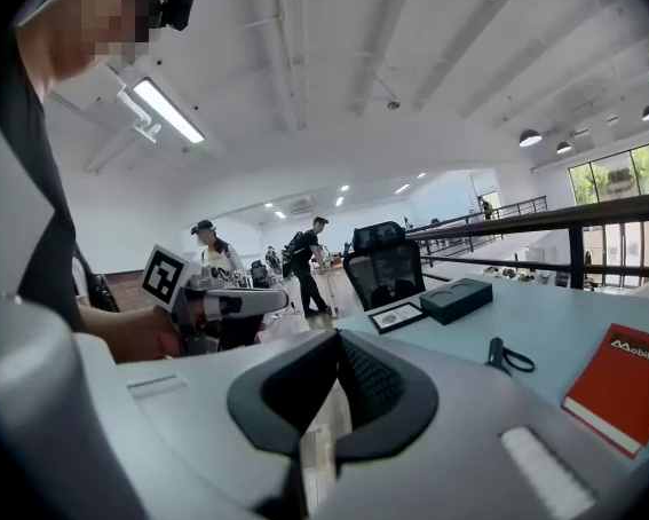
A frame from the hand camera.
Farther one, point (497, 194) or point (262, 104)? Reply in plain English.
I think point (497, 194).

how far away is point (388, 207) from point (480, 157)
Reply in plain English.
Estimated: 2.89 metres.

checking depth order, point (388, 207) or point (199, 207) nearer the camera? Reply in plain English.
That would be point (199, 207).

how far away is point (279, 131) from the camera in this shot
Reply in plain English.
Point (279, 131) sits about 2.76 metres away.

How far back from the lens is point (332, 205)? Reply in plain English.
4.61 metres or so.

